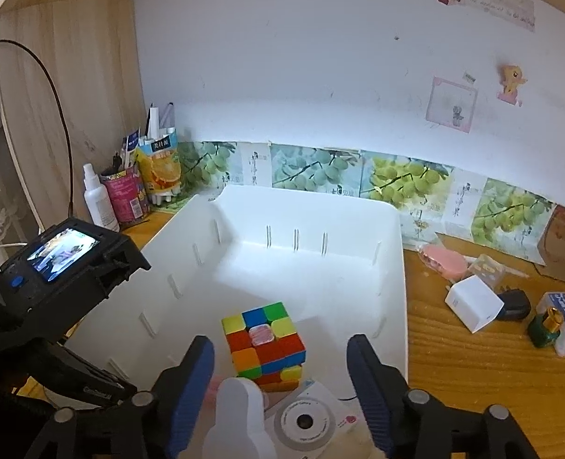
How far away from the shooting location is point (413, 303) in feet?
0.997

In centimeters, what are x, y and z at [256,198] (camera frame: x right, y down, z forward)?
(-3.3, -3.9, 36.7)

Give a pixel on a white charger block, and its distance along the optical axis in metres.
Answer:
(472, 303), 0.260 metres

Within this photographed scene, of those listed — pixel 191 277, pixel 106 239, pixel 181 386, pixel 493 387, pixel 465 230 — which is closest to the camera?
pixel 181 386

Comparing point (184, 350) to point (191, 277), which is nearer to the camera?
point (184, 350)

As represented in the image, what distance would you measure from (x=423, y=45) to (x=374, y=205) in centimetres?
26.0

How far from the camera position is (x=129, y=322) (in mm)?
236

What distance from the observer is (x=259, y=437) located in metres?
0.146

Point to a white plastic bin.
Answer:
(389, 273)

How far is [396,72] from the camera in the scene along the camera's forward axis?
0.353 metres

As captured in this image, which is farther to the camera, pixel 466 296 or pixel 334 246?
pixel 334 246

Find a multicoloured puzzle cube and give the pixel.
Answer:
[263, 345]

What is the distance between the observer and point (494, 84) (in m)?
0.299

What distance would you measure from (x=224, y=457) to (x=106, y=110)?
0.536 m

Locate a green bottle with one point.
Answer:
(546,329)

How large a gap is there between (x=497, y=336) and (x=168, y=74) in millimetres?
659

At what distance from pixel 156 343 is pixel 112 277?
0.152m

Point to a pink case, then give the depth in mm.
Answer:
(445,260), 343 mm

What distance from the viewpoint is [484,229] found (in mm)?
419

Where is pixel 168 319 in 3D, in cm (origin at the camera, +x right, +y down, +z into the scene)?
(-12.7, 9.7, 29.0)

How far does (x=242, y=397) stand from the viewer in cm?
15.7

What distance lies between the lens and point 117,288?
22.5 centimetres
